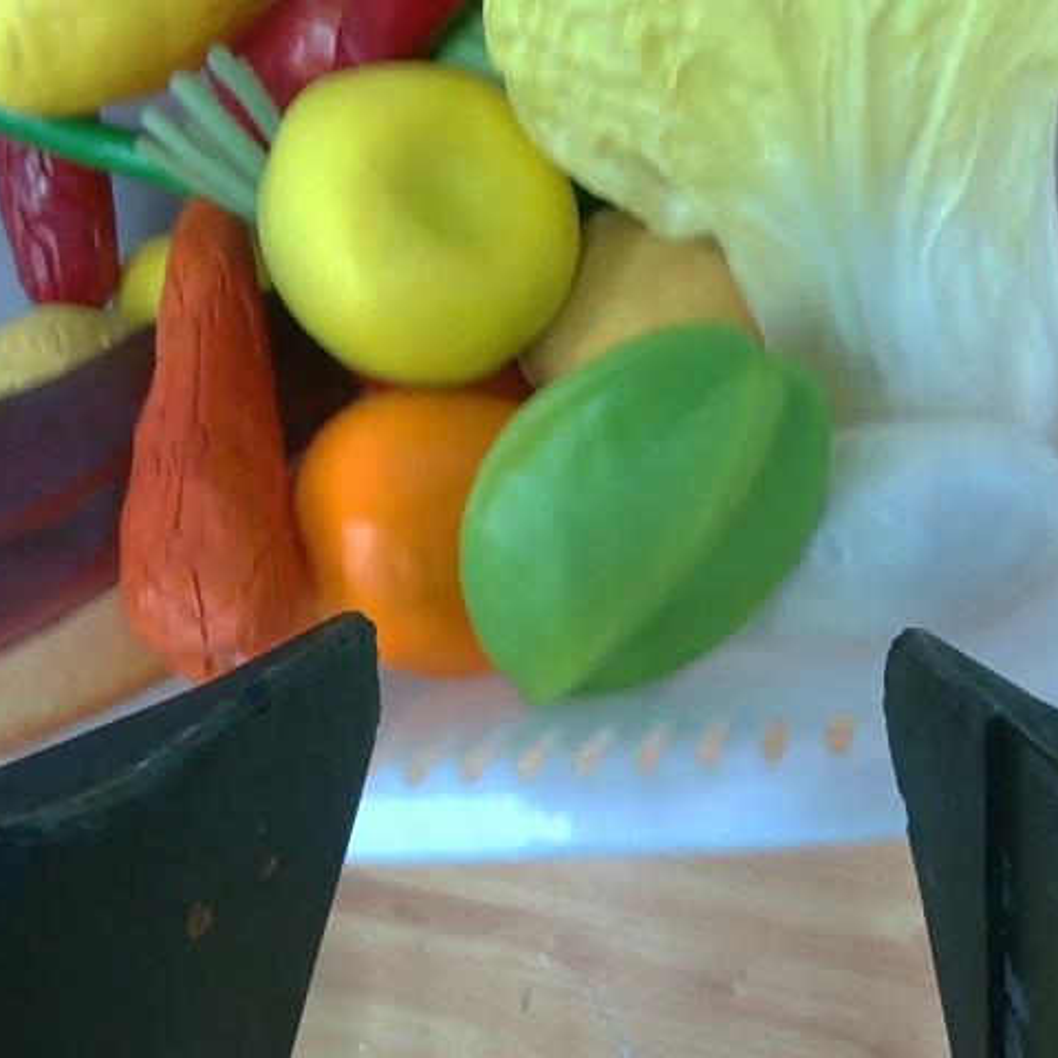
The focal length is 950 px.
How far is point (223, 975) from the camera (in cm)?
9.8
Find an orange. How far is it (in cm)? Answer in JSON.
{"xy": [380, 519], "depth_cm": 22.5}
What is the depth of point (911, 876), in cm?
30.3
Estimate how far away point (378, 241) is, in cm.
20.3
